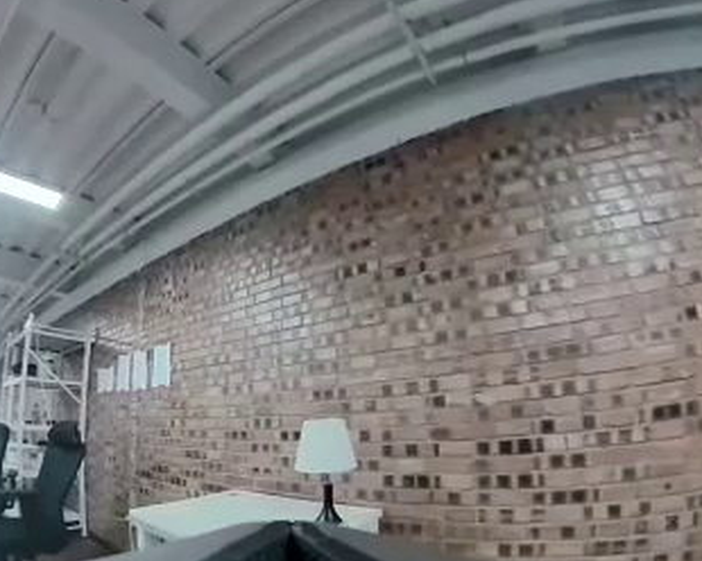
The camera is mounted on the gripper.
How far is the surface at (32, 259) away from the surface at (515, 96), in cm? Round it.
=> 452 centimetres.
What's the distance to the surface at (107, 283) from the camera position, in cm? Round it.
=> 263 centimetres.
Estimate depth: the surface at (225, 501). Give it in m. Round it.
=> 1.16 metres.
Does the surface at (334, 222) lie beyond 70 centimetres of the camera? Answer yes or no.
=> Yes.
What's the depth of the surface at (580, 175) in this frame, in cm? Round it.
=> 121 centimetres.
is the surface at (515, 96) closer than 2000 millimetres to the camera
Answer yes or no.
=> Yes.
